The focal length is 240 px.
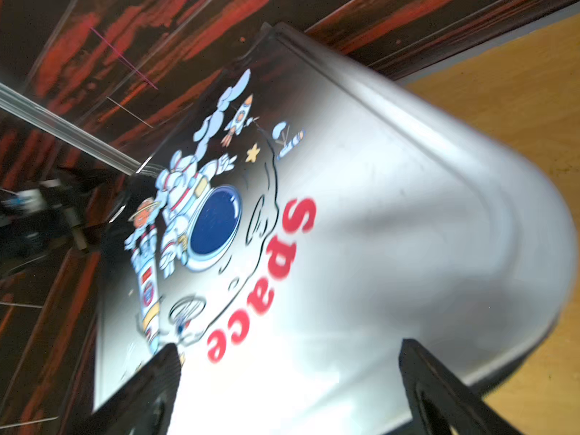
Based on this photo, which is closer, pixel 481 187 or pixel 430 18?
pixel 481 187

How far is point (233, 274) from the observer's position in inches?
7.15

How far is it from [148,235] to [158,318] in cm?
9.1

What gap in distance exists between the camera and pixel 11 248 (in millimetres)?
298

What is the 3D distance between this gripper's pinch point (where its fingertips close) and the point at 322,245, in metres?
0.07

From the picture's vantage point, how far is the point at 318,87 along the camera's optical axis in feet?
0.59

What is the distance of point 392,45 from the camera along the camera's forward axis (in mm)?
414

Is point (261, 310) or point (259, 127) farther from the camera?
point (259, 127)

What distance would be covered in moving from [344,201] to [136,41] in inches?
20.09

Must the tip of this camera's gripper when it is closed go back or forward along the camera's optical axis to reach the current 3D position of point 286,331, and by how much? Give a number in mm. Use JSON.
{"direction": "forward", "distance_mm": 63}

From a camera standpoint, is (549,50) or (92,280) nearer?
(549,50)

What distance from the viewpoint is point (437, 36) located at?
1.304 ft

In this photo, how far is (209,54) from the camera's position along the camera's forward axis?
1.442 feet

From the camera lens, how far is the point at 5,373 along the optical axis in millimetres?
508

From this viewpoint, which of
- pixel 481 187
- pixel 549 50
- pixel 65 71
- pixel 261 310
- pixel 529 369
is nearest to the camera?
pixel 481 187

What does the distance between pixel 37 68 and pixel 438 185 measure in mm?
773

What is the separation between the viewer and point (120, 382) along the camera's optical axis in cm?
21.4

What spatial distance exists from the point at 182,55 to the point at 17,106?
1.600 ft

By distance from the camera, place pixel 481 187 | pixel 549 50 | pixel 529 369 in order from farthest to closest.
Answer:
pixel 549 50 → pixel 529 369 → pixel 481 187

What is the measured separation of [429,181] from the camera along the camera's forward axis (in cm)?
11.8

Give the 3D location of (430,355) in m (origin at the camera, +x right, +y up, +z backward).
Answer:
(0.046, -0.042, -0.082)

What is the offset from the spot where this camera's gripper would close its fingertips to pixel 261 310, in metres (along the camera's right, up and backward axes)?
(-0.017, -0.010, -0.074)

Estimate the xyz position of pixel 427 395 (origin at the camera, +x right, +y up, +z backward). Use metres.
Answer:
(0.045, -0.054, -0.081)

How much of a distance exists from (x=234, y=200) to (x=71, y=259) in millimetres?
703

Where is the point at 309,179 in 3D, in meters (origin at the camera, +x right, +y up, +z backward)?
(0.012, 0.023, -0.159)

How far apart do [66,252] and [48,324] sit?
0.541 ft

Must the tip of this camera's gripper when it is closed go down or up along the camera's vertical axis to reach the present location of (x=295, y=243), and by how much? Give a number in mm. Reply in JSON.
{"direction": "up", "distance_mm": 34}
